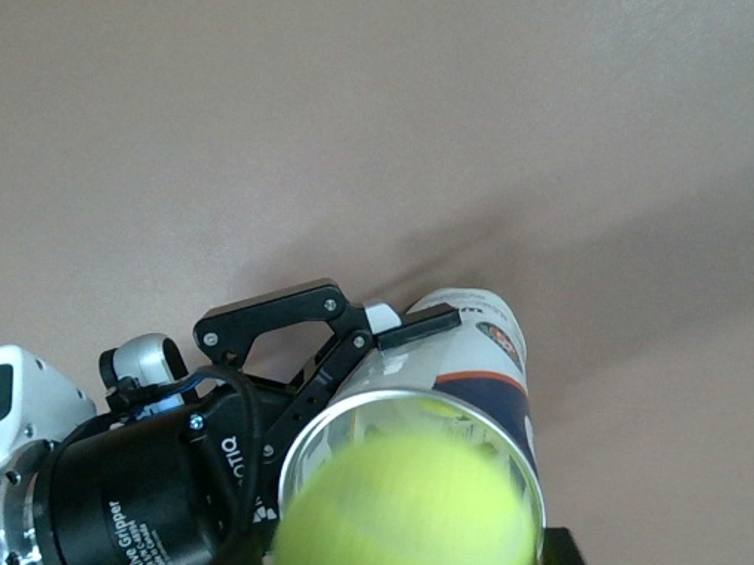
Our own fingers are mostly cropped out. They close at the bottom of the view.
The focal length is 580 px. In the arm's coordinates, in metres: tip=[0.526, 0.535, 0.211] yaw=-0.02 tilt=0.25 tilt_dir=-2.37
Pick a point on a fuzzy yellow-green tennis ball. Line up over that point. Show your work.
Fuzzy yellow-green tennis ball: at (408, 556)
Going straight down, the gripper lands at: (401, 547)
Offset right in the picture ~ 0.008 m
Offset up in the picture ~ 0.016 m
Picture right, in the arm's axes = (cos(yaw), sin(yaw)) = (cos(-0.02), sin(-0.02)) = (1.000, -0.020)
Picture up, in the arm's axes = (-sin(yaw), cos(yaw)) = (0.020, 1.000)
Move = offset right * picture right + offset up * picture up = 0.008 * (1.000, -0.020) + 0.016 * (0.020, 1.000) = (0.008, 0.016) m
Goal = tip + move = (0.526, 0.535) + (0.008, 0.016) = (0.534, 0.551) m
Length of the move = sqrt(0.008**2 + 0.016**2) = 0.018 m
Already lined up (within 0.02 m)? 0.018 < 0.02, so yes
